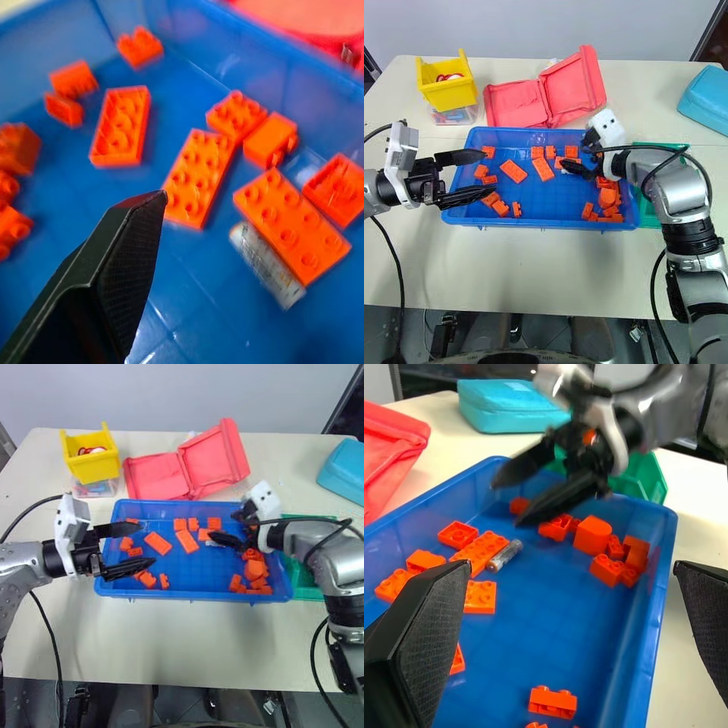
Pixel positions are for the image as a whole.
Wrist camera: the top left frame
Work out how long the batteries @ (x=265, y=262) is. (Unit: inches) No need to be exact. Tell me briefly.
The actual length of the batteries @ (x=265, y=262) is close to 2 in.

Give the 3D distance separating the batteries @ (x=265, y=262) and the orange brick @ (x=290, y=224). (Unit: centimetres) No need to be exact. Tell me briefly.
The estimated distance from the orange brick @ (x=290, y=224) to the batteries @ (x=265, y=262) is 2 cm.

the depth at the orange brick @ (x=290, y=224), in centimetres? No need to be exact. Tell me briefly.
The orange brick @ (x=290, y=224) sits 16 cm from the camera.

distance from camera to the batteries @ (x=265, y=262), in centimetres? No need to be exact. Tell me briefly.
From where the picture was taken, the batteries @ (x=265, y=262) is about 15 cm away.

